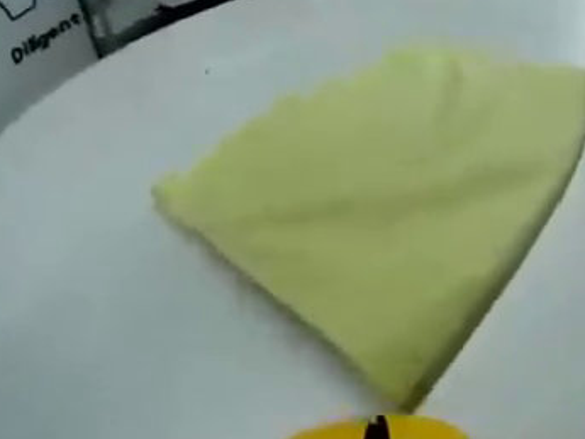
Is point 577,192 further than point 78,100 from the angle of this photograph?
No

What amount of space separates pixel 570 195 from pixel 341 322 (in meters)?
0.15

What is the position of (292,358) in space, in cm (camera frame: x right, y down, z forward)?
(-0.1, 5.7, 14.1)

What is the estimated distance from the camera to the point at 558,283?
0.427 feet

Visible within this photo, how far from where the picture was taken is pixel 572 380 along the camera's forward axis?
0.325 feet

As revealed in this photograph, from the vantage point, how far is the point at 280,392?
0.431 feet

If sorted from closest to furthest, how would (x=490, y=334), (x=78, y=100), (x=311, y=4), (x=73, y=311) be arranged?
(x=490, y=334) < (x=73, y=311) < (x=78, y=100) < (x=311, y=4)

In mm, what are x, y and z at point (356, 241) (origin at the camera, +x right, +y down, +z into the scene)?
(31, 11, 174)

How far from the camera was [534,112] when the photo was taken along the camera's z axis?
228 mm

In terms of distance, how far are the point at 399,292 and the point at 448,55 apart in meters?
0.30

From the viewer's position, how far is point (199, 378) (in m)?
0.14

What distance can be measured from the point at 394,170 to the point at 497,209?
0.06 m

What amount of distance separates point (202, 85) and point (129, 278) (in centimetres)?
27.5

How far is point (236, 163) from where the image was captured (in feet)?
0.81

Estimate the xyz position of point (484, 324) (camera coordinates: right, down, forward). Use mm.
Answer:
(78, 43, 129)

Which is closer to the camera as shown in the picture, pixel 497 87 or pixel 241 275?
pixel 241 275

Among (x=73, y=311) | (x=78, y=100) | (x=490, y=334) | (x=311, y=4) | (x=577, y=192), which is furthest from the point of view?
(x=311, y=4)

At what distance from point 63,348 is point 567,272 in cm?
27.5

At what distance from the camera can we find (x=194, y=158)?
274 mm

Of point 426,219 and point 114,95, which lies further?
point 114,95

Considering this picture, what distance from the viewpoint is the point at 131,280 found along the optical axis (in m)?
0.20

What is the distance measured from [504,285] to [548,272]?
0.085ft

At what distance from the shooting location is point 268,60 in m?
0.41
